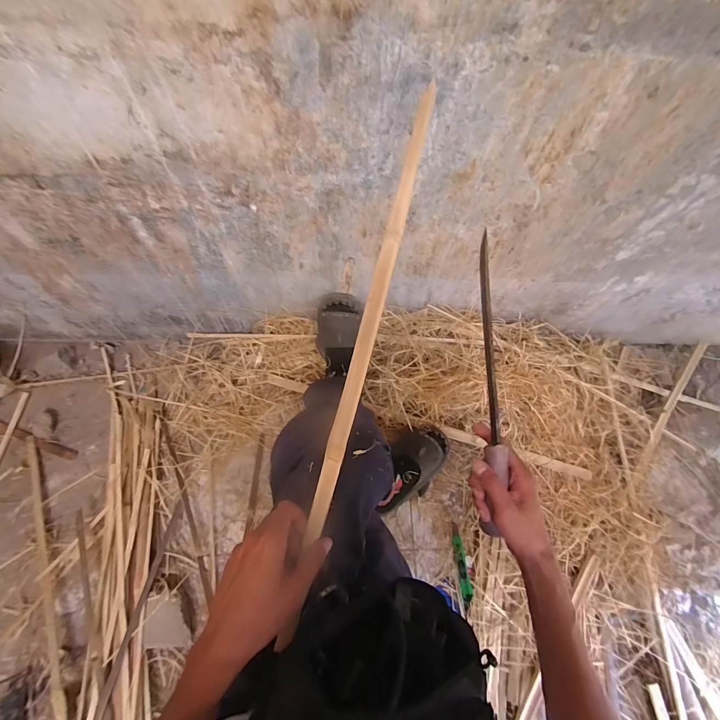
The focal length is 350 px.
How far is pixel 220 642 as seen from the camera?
311 mm

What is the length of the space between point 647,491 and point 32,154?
1.473 metres

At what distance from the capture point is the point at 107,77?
466 mm

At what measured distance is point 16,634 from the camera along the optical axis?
772 mm

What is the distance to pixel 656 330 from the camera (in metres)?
1.085

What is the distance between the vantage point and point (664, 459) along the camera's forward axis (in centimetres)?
100.0

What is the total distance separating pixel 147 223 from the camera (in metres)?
0.687

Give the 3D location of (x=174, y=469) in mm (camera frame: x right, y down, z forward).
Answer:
(-489, 289, 921)

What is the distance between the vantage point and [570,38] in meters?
0.439

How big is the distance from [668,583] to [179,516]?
1223 millimetres

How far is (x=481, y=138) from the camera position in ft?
1.805

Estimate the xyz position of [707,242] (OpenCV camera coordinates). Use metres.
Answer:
(0.752, -0.254, 0.756)

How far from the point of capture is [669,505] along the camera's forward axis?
0.934m

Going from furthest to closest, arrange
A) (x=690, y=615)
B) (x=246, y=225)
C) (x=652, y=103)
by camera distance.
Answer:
(x=690, y=615)
(x=246, y=225)
(x=652, y=103)

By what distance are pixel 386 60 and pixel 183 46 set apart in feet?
0.848

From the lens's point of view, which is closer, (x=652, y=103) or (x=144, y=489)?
(x=652, y=103)

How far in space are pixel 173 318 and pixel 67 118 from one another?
534 mm

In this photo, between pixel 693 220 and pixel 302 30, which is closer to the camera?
pixel 302 30

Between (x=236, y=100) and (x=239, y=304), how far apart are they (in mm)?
509

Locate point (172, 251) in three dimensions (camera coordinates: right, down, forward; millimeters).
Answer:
(-408, -237, 759)

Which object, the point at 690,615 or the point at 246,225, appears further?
the point at 690,615

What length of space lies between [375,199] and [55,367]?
1.036 meters

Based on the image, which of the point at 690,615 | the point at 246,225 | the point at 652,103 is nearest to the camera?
the point at 652,103
